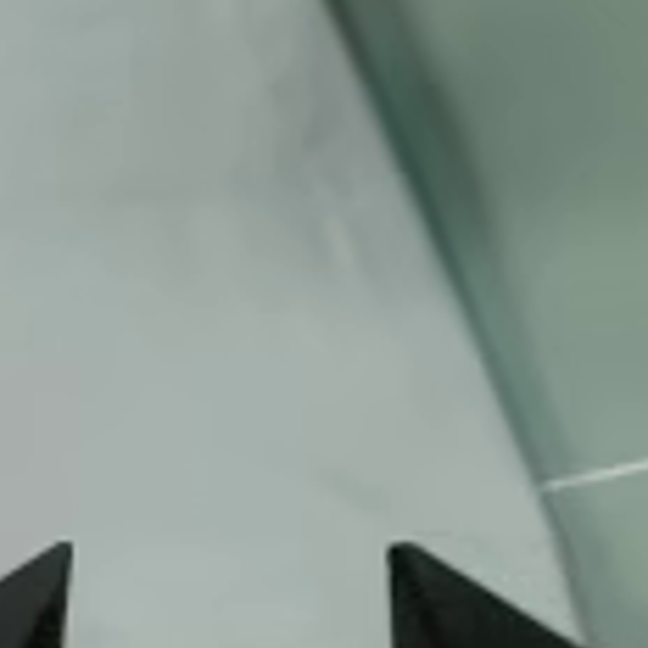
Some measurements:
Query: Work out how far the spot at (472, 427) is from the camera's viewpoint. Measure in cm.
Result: around 26.4 cm
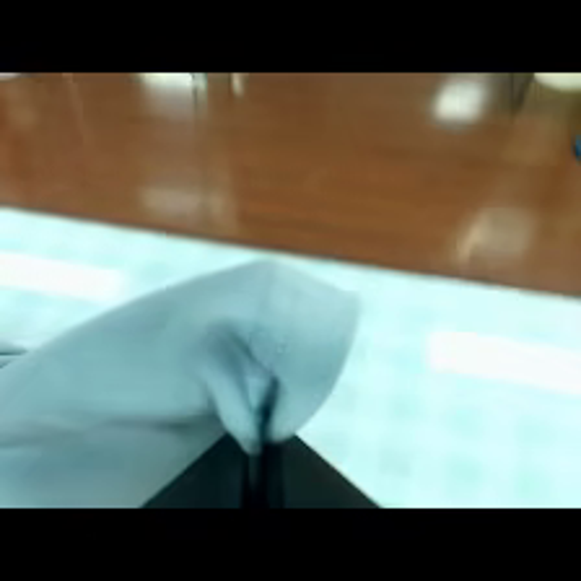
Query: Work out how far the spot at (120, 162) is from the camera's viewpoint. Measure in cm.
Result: around 106.2 cm
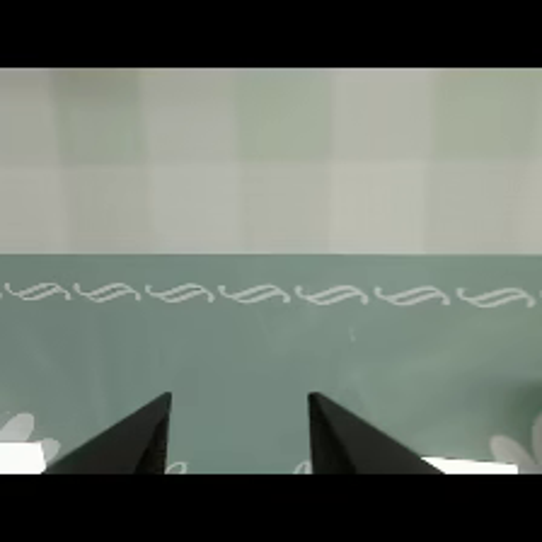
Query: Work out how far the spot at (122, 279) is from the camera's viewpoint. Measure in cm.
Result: around 27.7 cm
